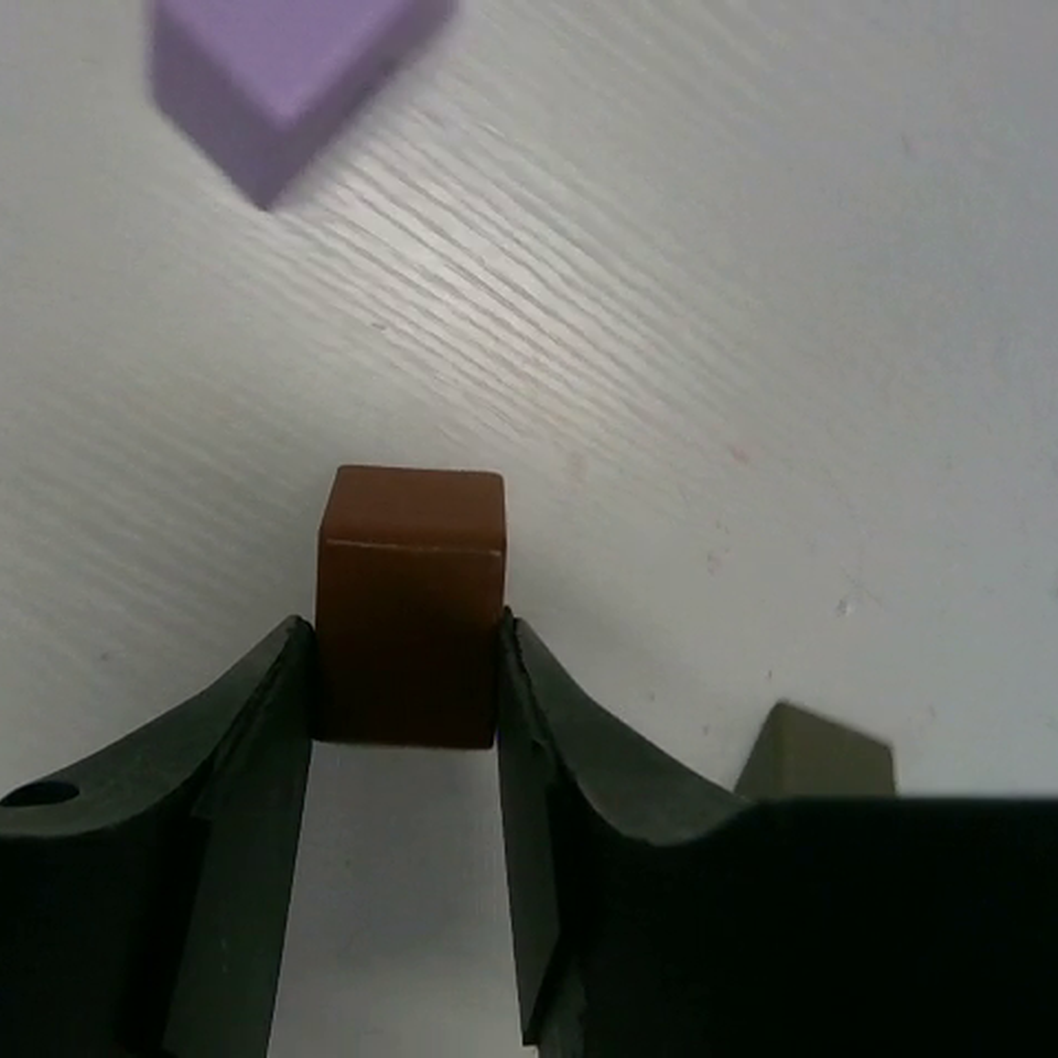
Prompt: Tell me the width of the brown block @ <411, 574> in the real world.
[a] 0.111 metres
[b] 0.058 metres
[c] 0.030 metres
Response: c

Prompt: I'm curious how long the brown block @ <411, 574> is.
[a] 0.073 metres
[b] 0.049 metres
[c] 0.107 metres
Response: b

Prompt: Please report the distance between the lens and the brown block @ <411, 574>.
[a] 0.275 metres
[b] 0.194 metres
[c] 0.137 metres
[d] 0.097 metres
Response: c

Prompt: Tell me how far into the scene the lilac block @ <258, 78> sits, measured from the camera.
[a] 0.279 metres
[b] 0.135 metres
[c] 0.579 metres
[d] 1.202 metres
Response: b

